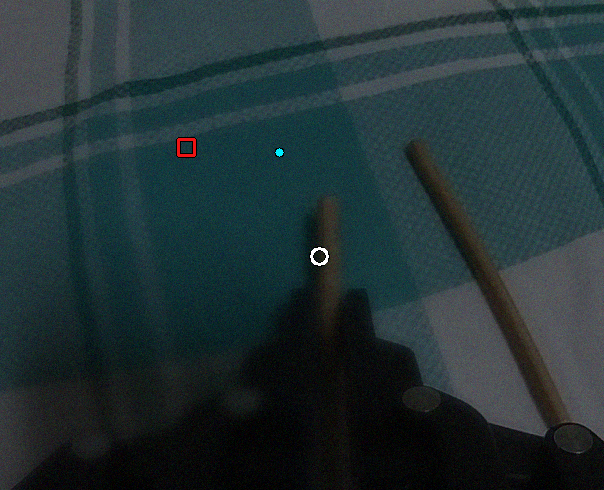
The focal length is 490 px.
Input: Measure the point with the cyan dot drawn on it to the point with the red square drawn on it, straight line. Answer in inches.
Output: 1.2 inches
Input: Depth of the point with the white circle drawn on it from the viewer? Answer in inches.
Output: 5.4 inches
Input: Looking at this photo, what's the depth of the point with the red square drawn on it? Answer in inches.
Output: 6.0 inches
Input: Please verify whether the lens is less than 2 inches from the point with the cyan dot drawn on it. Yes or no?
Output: No
